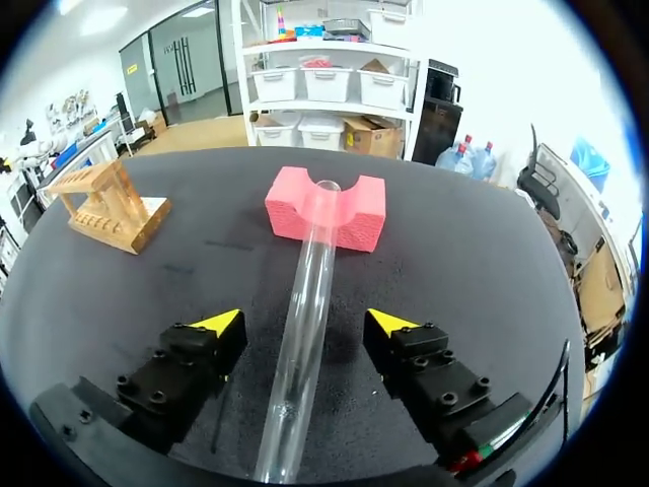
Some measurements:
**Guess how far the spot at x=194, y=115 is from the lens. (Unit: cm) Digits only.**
290.4

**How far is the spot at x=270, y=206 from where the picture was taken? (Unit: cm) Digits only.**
14.6

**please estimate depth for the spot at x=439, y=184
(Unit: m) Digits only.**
0.231

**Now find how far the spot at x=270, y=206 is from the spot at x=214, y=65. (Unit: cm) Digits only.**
368.1

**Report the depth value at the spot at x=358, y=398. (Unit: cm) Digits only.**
9.2

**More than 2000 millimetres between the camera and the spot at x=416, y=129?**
no

